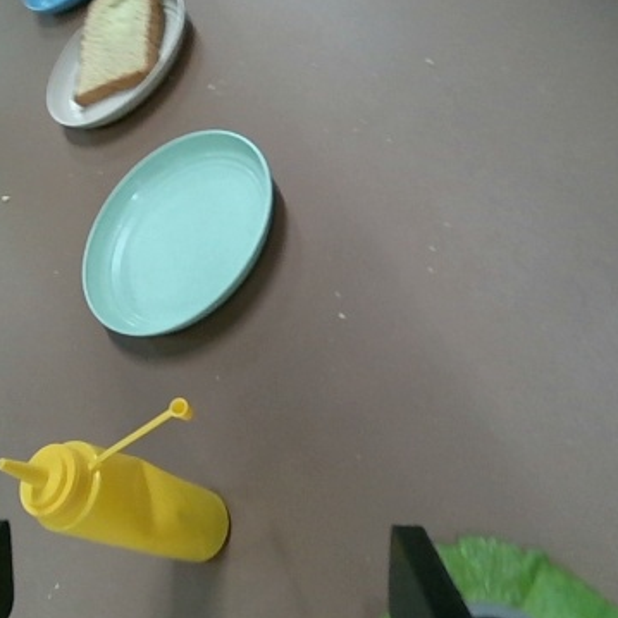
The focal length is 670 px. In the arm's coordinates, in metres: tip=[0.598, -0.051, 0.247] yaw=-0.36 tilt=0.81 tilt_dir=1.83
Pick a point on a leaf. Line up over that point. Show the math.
Leaf: pixel (539, 598)
Spot straight below the gripper: (475, 605)
Gap right in the picture ≈ 0.035 m
Gap up in the picture ≈ 0.000 m
Picture right, in the arm's axes = (cos(yaw), sin(yaw)) = (cos(-0.36), sin(-0.36)) = (0.936, -0.352)
Picture up, in the arm's axes = (-sin(yaw), cos(yaw)) = (0.352, 0.936)
Move = gap right × picture right + gap up × picture up = 0.035 × (0.936, -0.352) + 0.000 × (0.352, 0.936) = (0.033, -0.012) m
New position = tip + move = (0.598, -0.051) + (0.033, -0.012) = (0.631, -0.063) m
Length of the move = √(0.033² + (-0.012)²) = 0.035 m
Lined up already (within 0.02 m)? 0.035 ≥ 0.02, so no
